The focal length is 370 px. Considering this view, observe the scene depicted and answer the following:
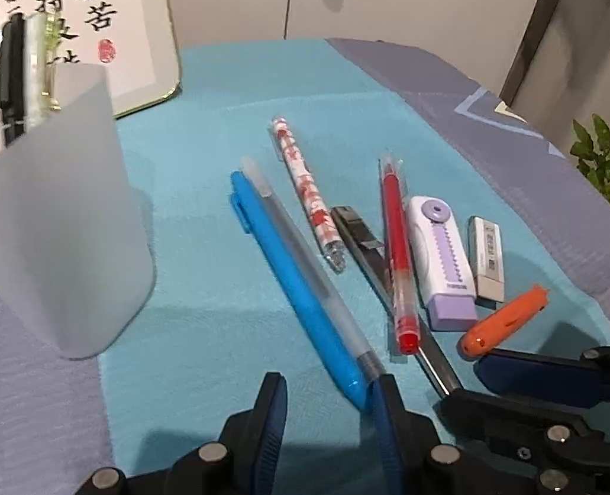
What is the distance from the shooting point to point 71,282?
10.3cm

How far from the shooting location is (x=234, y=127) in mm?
244

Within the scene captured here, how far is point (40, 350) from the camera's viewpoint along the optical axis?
0.124 meters

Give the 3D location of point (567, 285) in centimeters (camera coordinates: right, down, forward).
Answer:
(15.6, 1.8, 17.5)

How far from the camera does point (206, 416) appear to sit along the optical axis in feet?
0.381

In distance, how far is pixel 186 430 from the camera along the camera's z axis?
112mm

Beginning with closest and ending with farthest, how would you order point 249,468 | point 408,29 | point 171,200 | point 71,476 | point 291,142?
1. point 249,468
2. point 71,476
3. point 171,200
4. point 291,142
5. point 408,29

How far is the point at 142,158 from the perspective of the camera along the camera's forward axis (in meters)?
0.216

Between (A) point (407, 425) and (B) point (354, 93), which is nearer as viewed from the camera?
(A) point (407, 425)

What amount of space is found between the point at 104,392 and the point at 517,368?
0.161m

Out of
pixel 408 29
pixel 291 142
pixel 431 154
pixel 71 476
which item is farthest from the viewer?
pixel 408 29

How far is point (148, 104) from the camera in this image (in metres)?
0.259

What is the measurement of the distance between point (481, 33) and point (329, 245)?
2.419ft

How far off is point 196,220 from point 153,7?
20.1cm

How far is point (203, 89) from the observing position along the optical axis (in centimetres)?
28.6

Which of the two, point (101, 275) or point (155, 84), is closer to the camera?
point (101, 275)

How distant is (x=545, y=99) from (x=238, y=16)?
726 millimetres

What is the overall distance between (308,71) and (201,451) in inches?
13.19

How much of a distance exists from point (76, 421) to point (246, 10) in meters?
0.604

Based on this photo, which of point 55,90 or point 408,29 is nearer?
point 55,90

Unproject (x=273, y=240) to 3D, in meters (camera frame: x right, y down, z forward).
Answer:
(-0.015, -0.003, 0.167)

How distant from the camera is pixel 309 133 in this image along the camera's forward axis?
0.245 meters

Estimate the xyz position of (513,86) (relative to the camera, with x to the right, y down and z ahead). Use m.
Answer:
(0.510, -0.429, 0.747)
